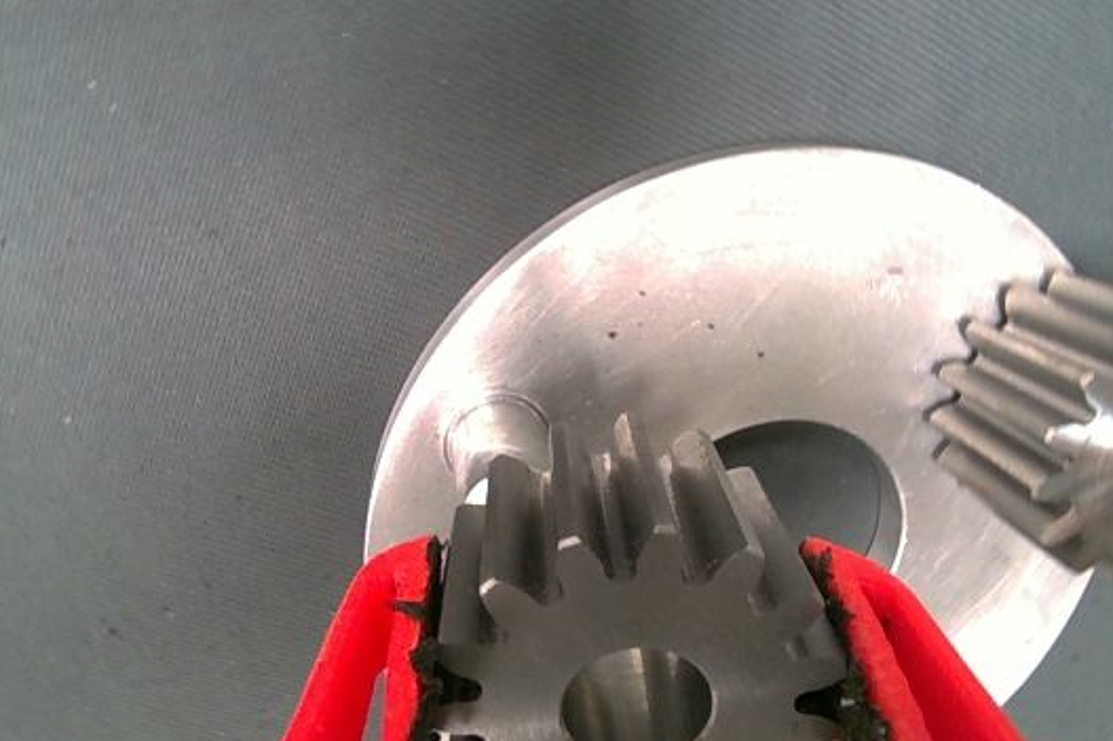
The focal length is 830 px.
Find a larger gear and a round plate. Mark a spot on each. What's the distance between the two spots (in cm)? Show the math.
Larger gear: at (634, 625), depth ≈ 7.8 cm
Round plate: at (723, 294), depth ≈ 12.9 cm
Gap in the image plane ≈ 4.1 cm
Depth gap = 12.9 - 7.8 = 5.1 cm
Total distance = √(gap in the image plane² + depth gap²) = √(4.1² + 5.1²) = 6.5 cm
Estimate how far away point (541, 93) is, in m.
0.121
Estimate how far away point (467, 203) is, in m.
0.124
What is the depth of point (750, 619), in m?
0.078
